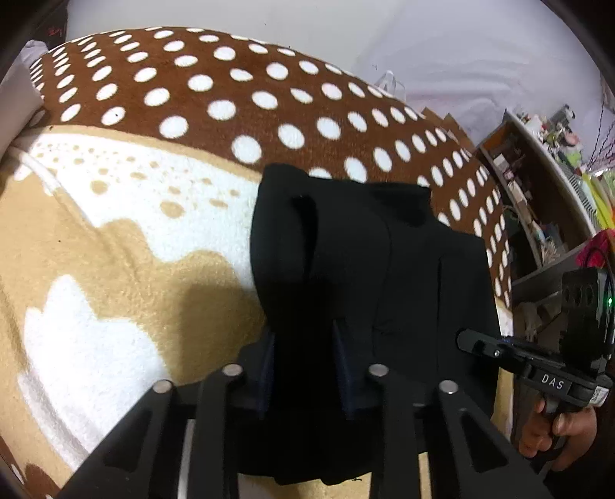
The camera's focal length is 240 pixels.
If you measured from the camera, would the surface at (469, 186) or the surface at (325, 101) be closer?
The surface at (325, 101)

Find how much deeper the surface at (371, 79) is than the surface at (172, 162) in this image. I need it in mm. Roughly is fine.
545 mm

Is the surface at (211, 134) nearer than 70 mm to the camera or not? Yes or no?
No

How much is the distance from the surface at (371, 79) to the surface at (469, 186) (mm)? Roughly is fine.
717 mm

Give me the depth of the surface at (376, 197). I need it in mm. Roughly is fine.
180 mm

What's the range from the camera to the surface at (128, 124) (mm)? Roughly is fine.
131 mm

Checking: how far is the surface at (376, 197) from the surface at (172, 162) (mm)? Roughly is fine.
161 mm

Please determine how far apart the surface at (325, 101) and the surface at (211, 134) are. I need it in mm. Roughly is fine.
129 mm

